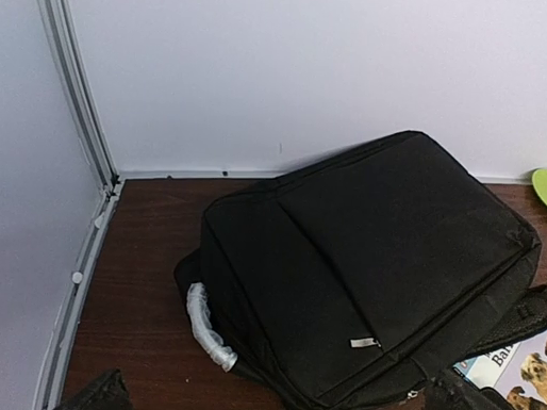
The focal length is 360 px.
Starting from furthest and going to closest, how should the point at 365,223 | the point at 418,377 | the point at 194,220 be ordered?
the point at 194,220
the point at 365,223
the point at 418,377

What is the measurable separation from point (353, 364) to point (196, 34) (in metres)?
0.448

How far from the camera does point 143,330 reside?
0.393 meters

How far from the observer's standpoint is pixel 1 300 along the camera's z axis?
30.5 cm

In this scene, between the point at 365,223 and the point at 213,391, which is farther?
the point at 365,223

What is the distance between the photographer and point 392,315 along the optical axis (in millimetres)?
354

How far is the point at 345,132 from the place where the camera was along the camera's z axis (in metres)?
0.562

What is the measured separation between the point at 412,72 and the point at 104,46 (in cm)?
45.4

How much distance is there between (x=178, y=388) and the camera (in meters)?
0.348

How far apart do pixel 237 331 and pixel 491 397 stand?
284mm

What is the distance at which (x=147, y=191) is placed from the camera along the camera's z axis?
561 millimetres

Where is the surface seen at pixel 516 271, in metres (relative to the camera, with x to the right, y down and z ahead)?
(0.312, 0.083, 0.382)

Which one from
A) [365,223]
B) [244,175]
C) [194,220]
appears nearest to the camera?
[365,223]

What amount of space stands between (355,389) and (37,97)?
1.670 ft

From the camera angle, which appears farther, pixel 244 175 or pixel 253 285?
pixel 244 175

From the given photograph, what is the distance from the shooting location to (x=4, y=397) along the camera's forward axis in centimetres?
27.2

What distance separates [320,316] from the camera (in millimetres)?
353

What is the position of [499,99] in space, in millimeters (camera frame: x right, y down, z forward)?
(382, -179, 506)

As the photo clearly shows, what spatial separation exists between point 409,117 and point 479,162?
0.191m

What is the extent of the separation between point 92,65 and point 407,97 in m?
0.484

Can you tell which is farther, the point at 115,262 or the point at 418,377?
the point at 115,262

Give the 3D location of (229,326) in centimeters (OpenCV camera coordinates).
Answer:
(-4.5, 12.4, 35.1)

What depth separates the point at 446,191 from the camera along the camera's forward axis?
0.458 m
